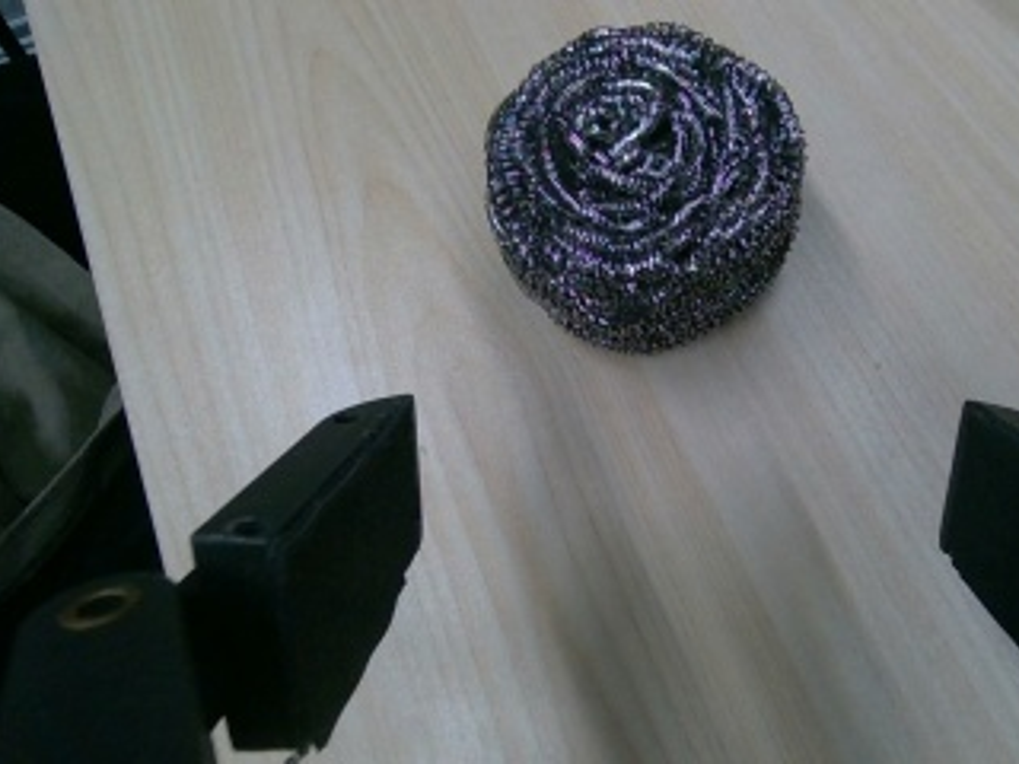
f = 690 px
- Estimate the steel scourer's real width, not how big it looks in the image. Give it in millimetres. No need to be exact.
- 57 mm
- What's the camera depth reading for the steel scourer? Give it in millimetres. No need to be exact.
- 114 mm
